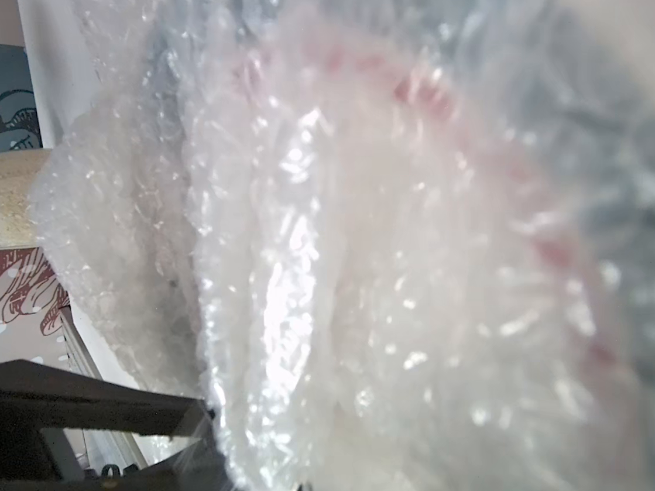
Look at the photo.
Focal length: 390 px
Estimate how far the spot at column 114, row 186 lies from the spot at column 123, row 480 in the physical scene. (in centimeters) Number only.

9.5

How much further from the camera does the spot at column 53, row 36 appear to be than the spot at column 95, row 481 (centimeters)? Number only.

16.9

How far does the spot at column 123, row 480 lie from the point of view of this shot (centimeters)? Number only.

10.5

